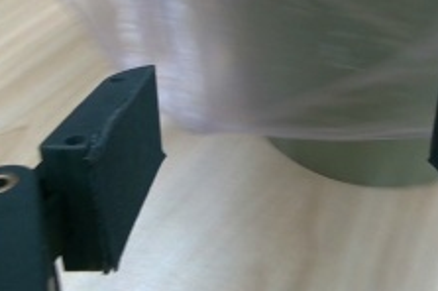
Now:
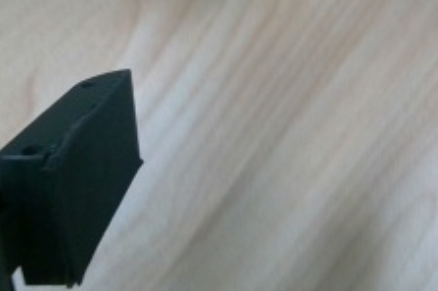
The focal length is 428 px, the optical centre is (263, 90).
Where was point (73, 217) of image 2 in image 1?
on the gripper
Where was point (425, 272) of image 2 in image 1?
out of view
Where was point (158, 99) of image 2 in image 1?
out of view
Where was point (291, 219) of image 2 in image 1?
out of view
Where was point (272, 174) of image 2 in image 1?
out of view
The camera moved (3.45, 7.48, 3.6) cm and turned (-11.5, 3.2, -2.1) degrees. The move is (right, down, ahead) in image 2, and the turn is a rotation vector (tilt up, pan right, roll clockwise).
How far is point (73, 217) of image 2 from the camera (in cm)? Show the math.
Match in image 1: it moves with the camera, so can't triangulate
Depth ≈ 6.9 cm
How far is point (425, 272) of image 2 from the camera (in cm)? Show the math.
Match in image 1: out of view, so can't triangulate
Depth ≈ 12.1 cm
